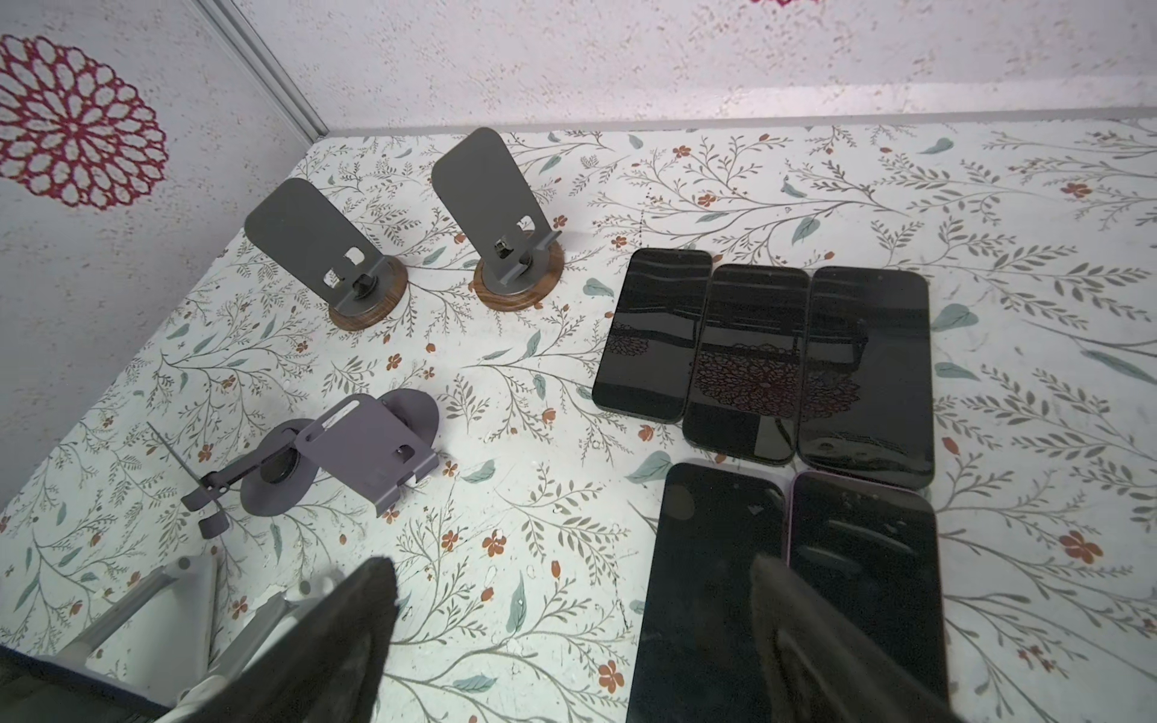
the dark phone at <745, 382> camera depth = 28.6 centimeters
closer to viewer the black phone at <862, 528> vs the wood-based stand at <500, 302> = the black phone
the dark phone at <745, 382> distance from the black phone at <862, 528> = 10.2 centimeters
